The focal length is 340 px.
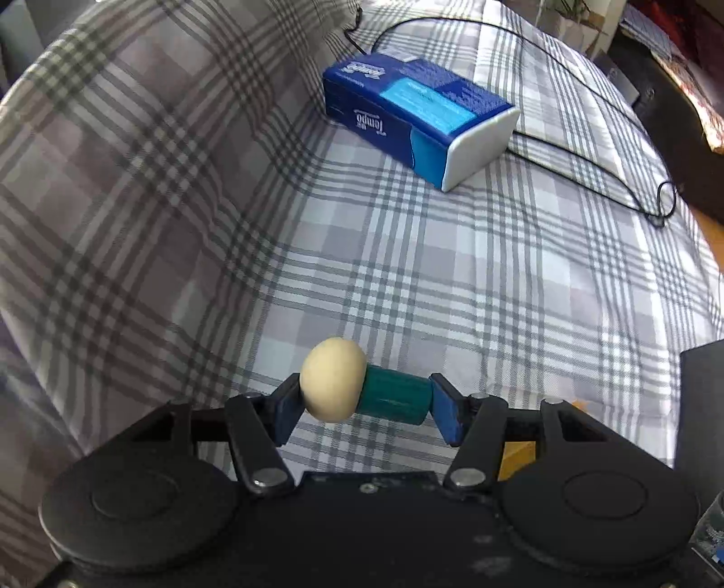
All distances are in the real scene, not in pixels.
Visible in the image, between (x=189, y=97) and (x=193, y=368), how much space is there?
0.516 feet

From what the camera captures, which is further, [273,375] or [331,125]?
[331,125]

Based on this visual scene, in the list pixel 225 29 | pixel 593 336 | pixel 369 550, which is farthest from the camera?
pixel 593 336

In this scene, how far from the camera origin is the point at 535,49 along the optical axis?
1.255 ft

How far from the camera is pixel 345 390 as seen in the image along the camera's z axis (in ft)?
0.411

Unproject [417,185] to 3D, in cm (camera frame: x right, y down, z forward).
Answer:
(3.9, -9.2, 26.5)

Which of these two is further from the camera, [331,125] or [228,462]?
[331,125]

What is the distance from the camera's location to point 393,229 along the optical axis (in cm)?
24.6

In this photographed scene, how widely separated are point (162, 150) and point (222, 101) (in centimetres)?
5.7

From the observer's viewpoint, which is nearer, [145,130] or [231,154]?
[145,130]

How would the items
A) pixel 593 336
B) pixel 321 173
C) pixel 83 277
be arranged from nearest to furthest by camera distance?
pixel 83 277, pixel 593 336, pixel 321 173

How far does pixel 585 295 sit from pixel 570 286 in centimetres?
1.4

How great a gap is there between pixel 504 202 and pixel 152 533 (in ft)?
0.938

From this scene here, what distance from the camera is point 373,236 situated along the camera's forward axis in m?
0.244

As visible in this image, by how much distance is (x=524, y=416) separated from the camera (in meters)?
0.086

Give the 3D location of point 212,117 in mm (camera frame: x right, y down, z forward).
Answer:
(-95, -108, 166)

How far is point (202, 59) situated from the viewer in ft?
0.491

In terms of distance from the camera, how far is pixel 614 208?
0.260 meters

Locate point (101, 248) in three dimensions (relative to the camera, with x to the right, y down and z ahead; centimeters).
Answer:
(-12.4, -2.3, 11.8)

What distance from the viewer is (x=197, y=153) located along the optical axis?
0.161 metres

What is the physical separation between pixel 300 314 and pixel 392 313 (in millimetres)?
60

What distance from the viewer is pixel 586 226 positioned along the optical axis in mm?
249

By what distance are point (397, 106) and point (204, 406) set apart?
0.810ft
